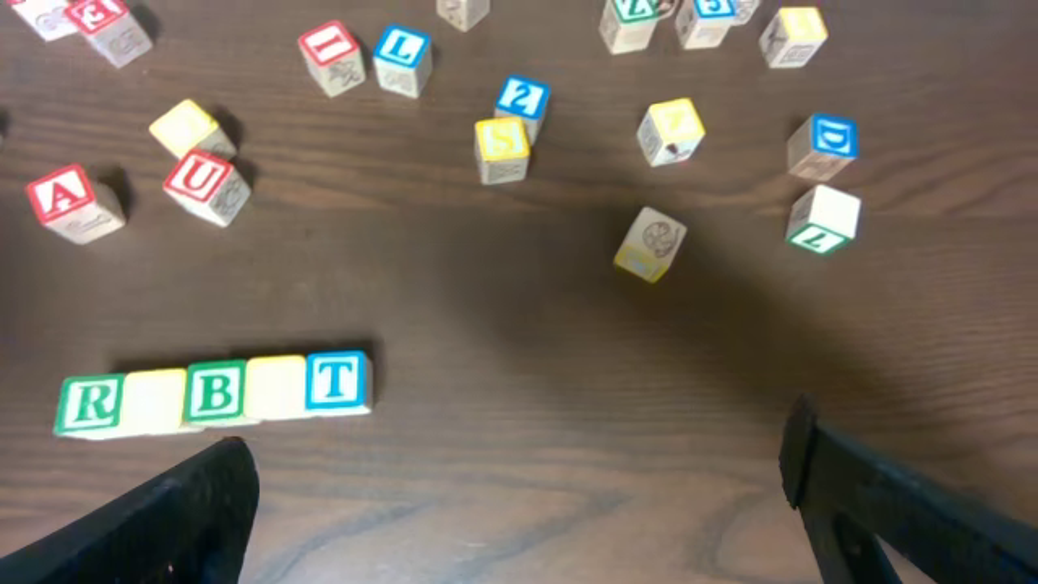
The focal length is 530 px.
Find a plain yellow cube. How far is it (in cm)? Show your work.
Location: (276, 373)
Edge pixels: (278, 357), (278, 419)
Apparent size = 419 - 357 = 62 px
Actual size: about 3.2 cm
Distance from the camera = focal length * actual size / apparent size = 530 * 3.2 / 62 = 27.4 cm
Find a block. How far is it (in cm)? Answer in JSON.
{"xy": [73, 201], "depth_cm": 29.5}
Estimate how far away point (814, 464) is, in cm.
8.7
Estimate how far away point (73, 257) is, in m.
0.317
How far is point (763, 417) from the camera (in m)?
0.320
